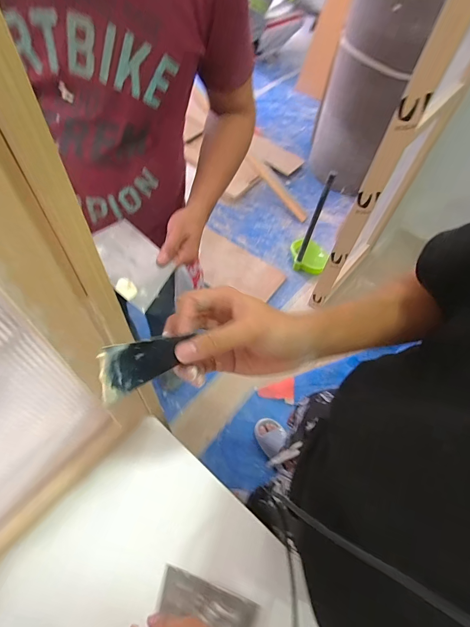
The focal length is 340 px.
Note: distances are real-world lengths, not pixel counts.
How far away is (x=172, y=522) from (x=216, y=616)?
0.139m

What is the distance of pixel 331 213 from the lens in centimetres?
214.8

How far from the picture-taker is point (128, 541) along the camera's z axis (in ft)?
1.833

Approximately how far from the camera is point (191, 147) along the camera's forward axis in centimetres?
218.7

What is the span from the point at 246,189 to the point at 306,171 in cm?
53.9

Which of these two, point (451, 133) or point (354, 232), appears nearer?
point (354, 232)

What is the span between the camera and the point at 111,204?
607 millimetres

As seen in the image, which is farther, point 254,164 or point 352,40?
point 254,164

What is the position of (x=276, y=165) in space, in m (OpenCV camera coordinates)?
(0.276, -0.988, 2.293)

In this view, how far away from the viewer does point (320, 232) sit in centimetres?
209.8

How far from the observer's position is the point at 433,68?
82.5 cm

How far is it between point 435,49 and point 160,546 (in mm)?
1177

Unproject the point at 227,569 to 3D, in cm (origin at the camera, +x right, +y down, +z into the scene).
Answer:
(-1.1, 39.3, 52.8)

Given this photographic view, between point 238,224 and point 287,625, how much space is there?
1.825m

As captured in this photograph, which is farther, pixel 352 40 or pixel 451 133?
pixel 352 40

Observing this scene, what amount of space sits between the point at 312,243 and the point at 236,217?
499 millimetres

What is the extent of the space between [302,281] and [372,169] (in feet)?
2.690

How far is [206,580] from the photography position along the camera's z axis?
0.518 meters

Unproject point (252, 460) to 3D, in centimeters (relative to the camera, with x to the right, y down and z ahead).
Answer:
(7.1, 57.9, 135.6)

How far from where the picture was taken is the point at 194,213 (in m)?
0.600

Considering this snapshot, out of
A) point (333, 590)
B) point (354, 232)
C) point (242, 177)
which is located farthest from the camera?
point (242, 177)

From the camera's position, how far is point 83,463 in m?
0.615

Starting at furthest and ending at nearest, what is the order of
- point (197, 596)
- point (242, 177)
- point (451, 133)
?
1. point (242, 177)
2. point (451, 133)
3. point (197, 596)
